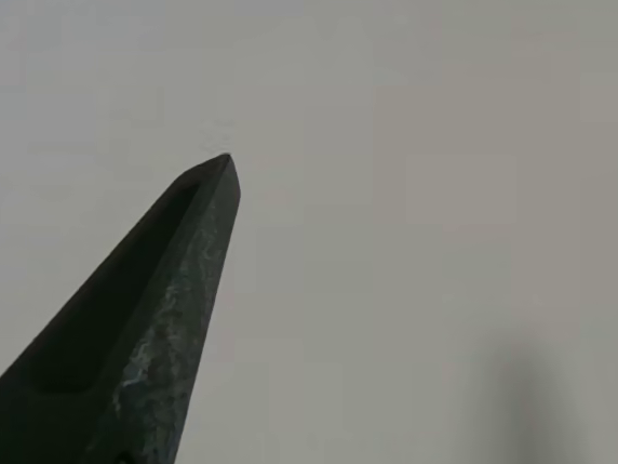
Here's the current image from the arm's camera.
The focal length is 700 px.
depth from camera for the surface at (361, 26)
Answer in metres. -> 0.327m.
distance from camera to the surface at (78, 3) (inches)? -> 15.1in.
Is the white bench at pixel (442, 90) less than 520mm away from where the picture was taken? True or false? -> True.
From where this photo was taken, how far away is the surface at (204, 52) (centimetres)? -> 33.3cm.
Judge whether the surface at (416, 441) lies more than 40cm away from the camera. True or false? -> False.
